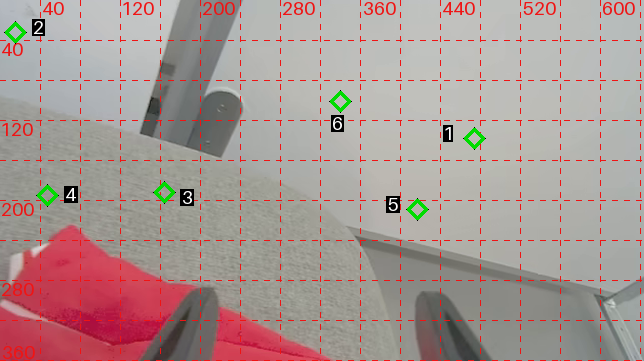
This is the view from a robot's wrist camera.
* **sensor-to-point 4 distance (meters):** 0.24
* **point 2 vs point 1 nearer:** point 2
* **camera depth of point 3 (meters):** 0.29
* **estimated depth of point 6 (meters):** 0.58
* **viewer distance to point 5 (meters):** 0.73
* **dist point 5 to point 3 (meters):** 0.50
